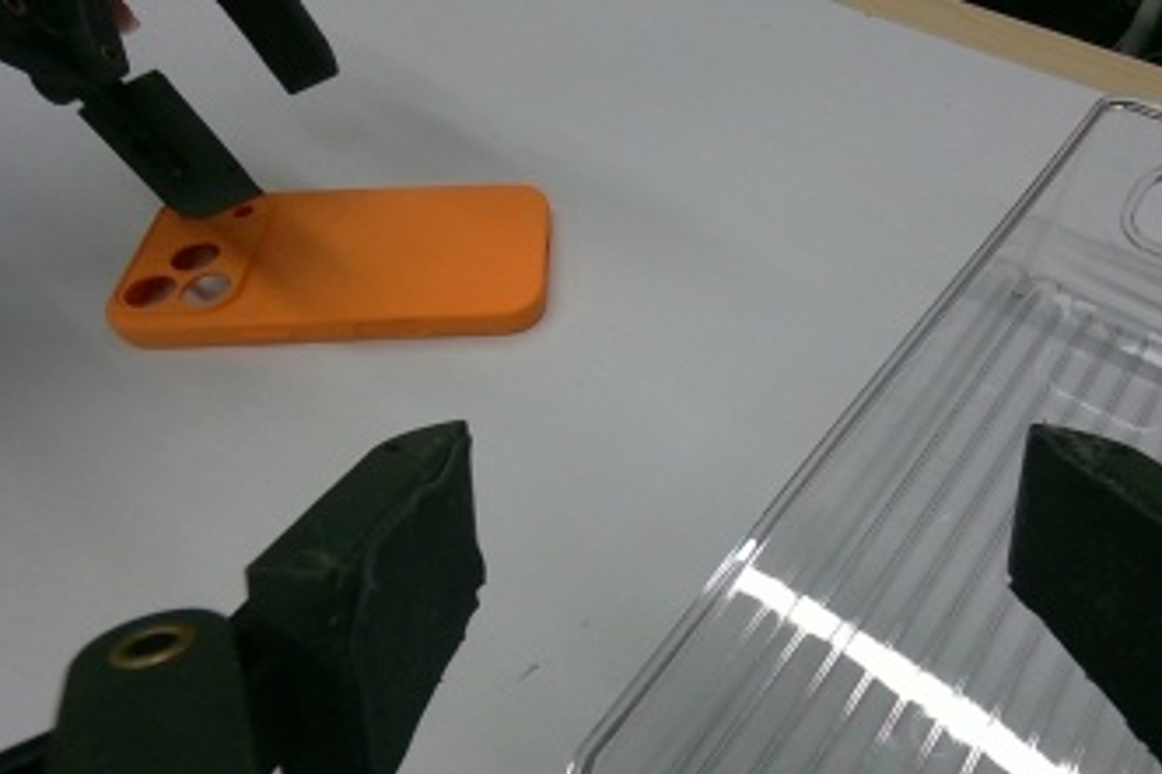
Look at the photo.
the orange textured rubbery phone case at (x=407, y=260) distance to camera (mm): 278
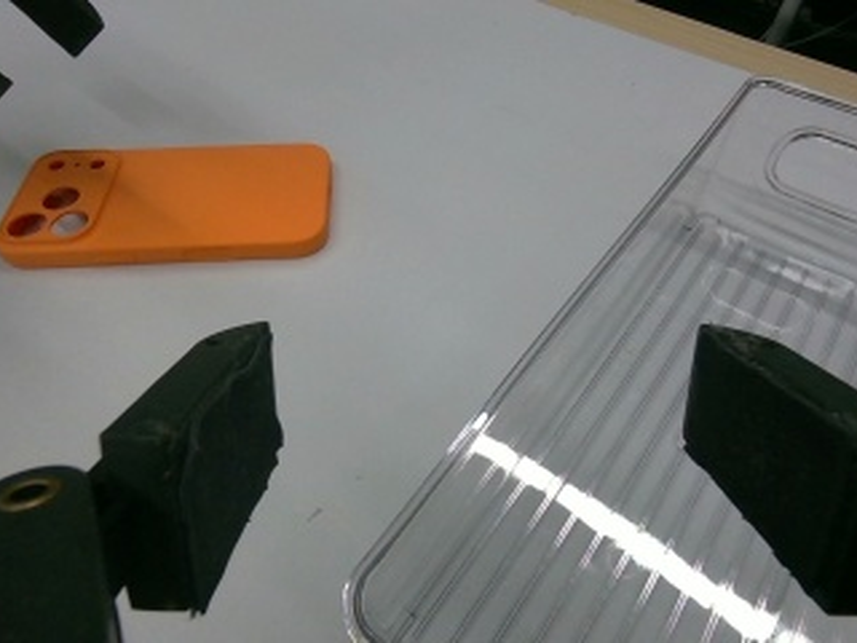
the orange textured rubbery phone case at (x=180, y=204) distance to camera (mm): 277
